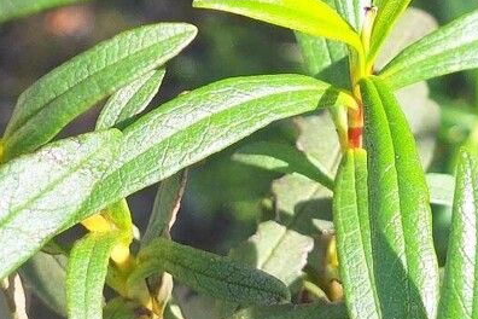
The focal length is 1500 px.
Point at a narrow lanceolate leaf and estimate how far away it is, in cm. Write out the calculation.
Location: (204, 127)
Opposite edges: (83, 209), (315, 79)
Size in the image = √((315 - 83)² + (209 - 79)²) = 266 px
Physical size ≈ 4.6 cm
Distance = focal length · physical size / size in the image = 1500 · 4.6 / 266 = 25.9 cm
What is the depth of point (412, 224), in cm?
26.1
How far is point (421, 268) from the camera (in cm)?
25.7
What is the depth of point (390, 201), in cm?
26.4
